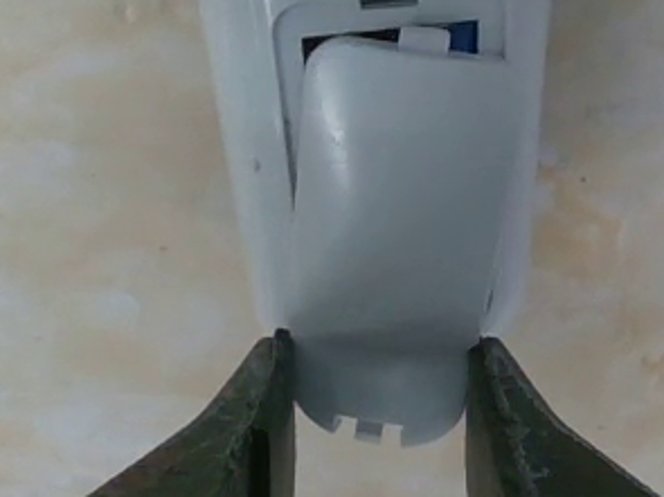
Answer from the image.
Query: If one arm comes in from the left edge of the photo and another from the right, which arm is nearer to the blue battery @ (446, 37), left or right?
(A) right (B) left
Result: (A) right
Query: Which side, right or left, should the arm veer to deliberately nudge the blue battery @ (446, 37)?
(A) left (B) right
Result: (B) right
